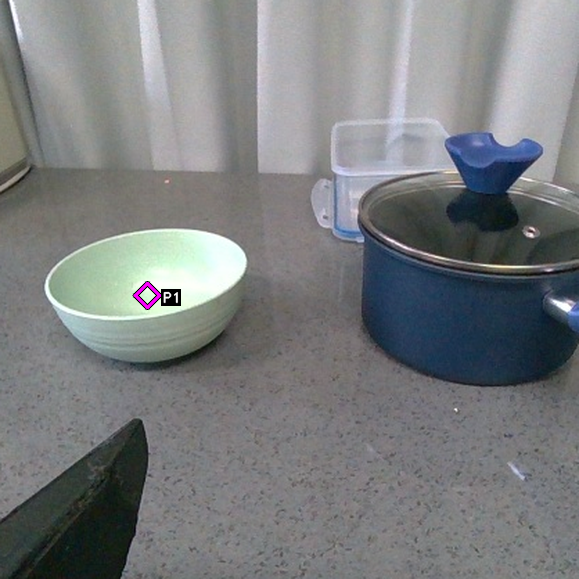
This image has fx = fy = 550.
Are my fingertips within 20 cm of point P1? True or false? false
